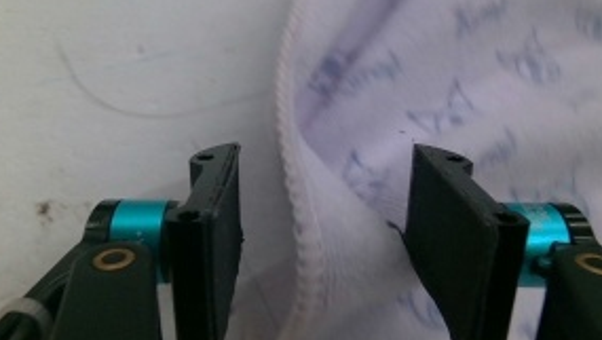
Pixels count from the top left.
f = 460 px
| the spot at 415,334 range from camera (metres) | 0.099 |
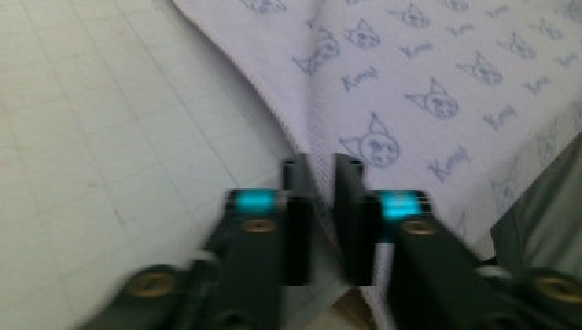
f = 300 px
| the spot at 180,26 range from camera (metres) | 0.160 |
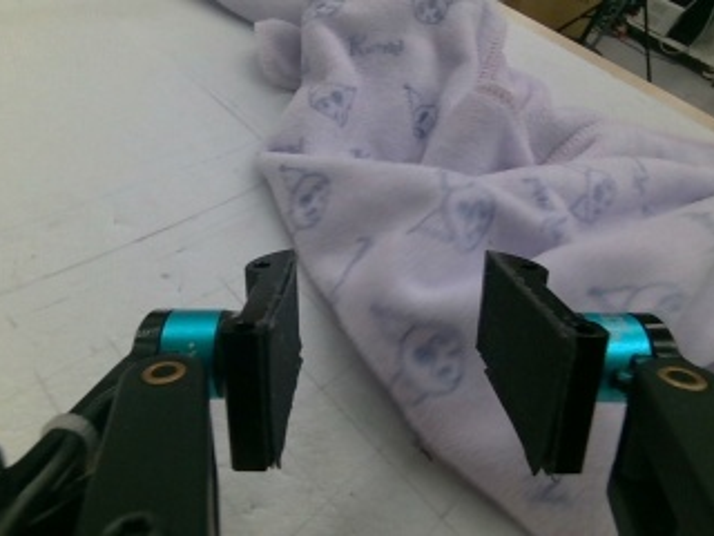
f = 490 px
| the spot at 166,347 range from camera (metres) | 0.075 |
